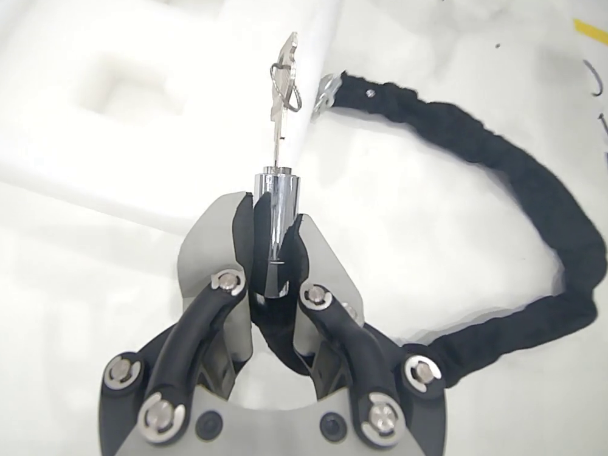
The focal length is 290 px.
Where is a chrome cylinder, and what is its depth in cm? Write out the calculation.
Pixel: (275, 181)
Edges: (271, 298), (277, 167)
Apparent size = √((277 - 271)² + (298 - 167)²) = 131 px
True size ≈ 5.1 cm
Depth = focal length · true size / apparent size = 290 · 5.1 / 131 = 11.3 cm
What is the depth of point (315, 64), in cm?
18.0
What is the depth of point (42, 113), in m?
0.149
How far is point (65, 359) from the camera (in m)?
0.148
